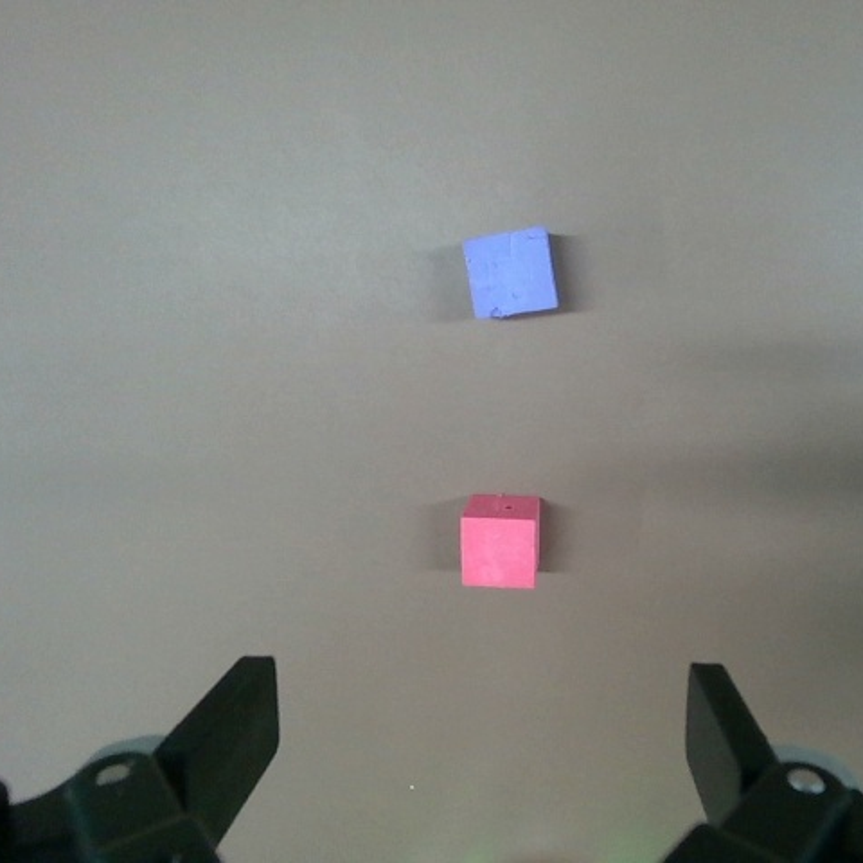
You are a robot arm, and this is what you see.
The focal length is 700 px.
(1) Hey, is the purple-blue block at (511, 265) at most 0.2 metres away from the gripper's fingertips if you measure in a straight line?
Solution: No
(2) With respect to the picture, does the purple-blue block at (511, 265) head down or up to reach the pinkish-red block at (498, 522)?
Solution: Down
